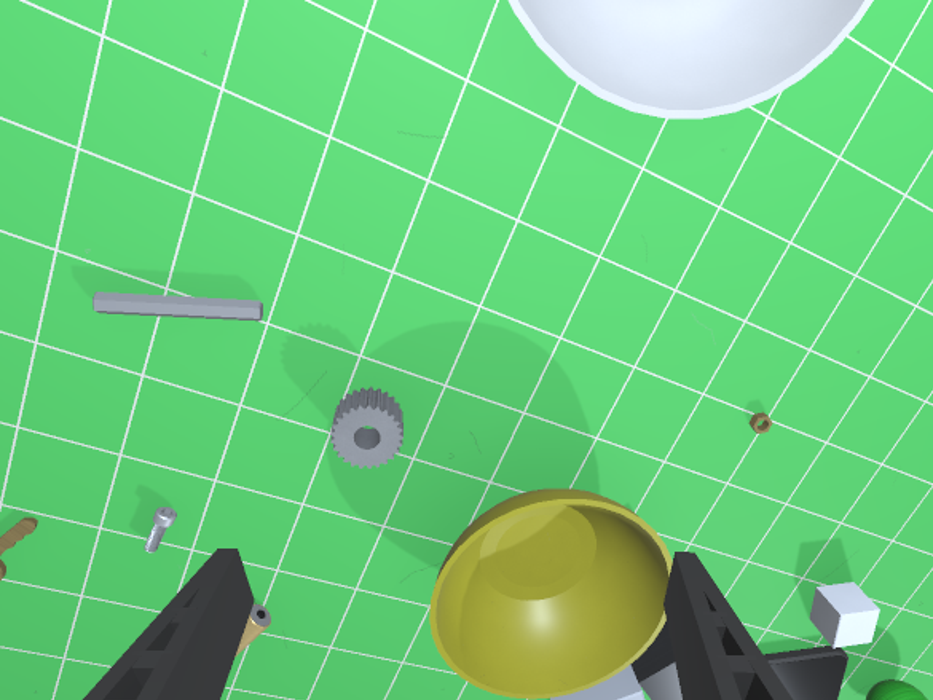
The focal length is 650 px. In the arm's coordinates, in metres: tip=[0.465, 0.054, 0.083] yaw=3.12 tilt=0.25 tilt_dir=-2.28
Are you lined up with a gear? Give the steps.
Gear: pixel (367, 439)
Going straight down, the gripper lands at: (425, 323)
Offset right in the picture ≈ -0.030 m
Offset up in the picture ≈ -0.052 m
Picture right, in the arm's axes = (cos(yaw), sin(yaw)) = (cos(3.12), sin(3.12)) = (-1.000, 0.022)
Picture up, in the arm's axes = (-sin(yaw), cos(yaw)) = (-0.022, -1.000)
Move = offset right · picture right + offset up · picture up = -0.030 · (-1.000, 0.022) + (-0.052) · (-0.022, -1.000) = (0.031, 0.051) m
Target = tip + move = (0.465, 0.054) + (0.031, 0.051) = (0.496, 0.105) m
Length of the move = √(0.031² + 0.051²) = 0.060 m
Lined up (within 0.02 m)? 0.060 ≥ 0.02, so no
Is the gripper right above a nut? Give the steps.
Nut: pixel (763, 426)
Going straight down, the gripper lands at: (425, 323)
Offset right in the picture ≈ 0.176 m
Offset up in the picture ≈ -0.063 m
Picture right, in the arm's axes = (cos(yaw), sin(yaw)) = (cos(3.12), sin(3.12)) = (-1.000, 0.022)
Picture up, in the arm's axes = (-sin(yaw), cos(yaw)) = (-0.022, -1.000)
Move = offset right · picture right + offset up · picture up = 0.176 · (-1.000, 0.022) + (-0.063) · (-0.022, -1.000) = (-0.175, 0.067) m
Target = tip + move = (0.465, 0.054) + (-0.175, 0.067) = (0.290, 0.121) m
Length of the move = √((-0.175)² + 0.067²) = 0.187 m
Lined up (within 0.02 m)? 0.187 ≥ 0.02, so no
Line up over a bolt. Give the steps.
Bolt: pixel (160, 526)
Going straight down, the gripper lands at: (425, 323)
Offset right in the picture ≈ -0.129 m
Offset up in the picture ≈ -0.094 m
Picture right, in the arm's axes = (cos(yaw), sin(yaw)) = (cos(3.12), sin(3.12)) = (-1.000, 0.022)
Picture up, in the arm's axes = (-sin(yaw), cos(yaw)) = (-0.022, -1.000)
Move = offset right · picture right + offset up · picture up = -0.129 · (-1.000, 0.022) + (-0.094) · (-0.022, -1.000) = (0.131, 0.091) m
Target = tip + move = (0.465, 0.054) + (0.131, 0.091) = (0.596, 0.145) m
Length of the move = √(0.131² + 0.091²) = 0.160 m
Lined up already (within 0.02 m)? 0.160 ≥ 0.02, so no
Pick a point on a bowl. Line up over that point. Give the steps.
Bowl: pixel (549, 593)
Going straight down, the gripper lands at: (425, 323)
Offset right in the picture ≈ 0.062 m
Offset up in the picture ≈ -0.160 m
Picture right, in the arm's axes = (cos(yaw), sin(yaw)) = (cos(3.12), sin(3.12)) = (-1.000, 0.022)
Picture up, in the arm's axes = (-sin(yaw), cos(yaw)) = (-0.022, -1.000)
Move = offset right · picture right + offset up · picture up = 0.062 · (-1.000, 0.022) + (-0.160) · (-0.022, -1.000) = (-0.058, 0.161) m
Target = tip + move = (0.465, 0.054) + (-0.058, 0.161) = (0.407, 0.215) m
Length of the move = √((-0.058)² + 0.161²) = 0.171 m
Lined up already (within 0.02 m)? 0.171 ≥ 0.02, so no
